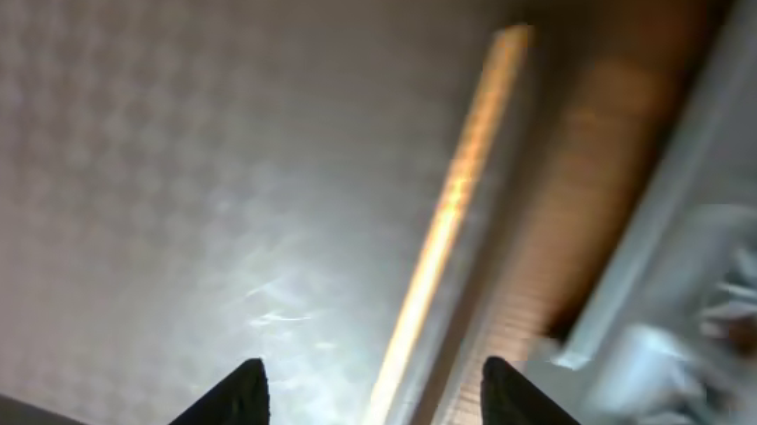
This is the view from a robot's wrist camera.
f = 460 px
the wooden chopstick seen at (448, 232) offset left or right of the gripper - 3 cm right
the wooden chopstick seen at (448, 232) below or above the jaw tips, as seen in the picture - above
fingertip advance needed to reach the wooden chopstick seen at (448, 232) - 10 cm
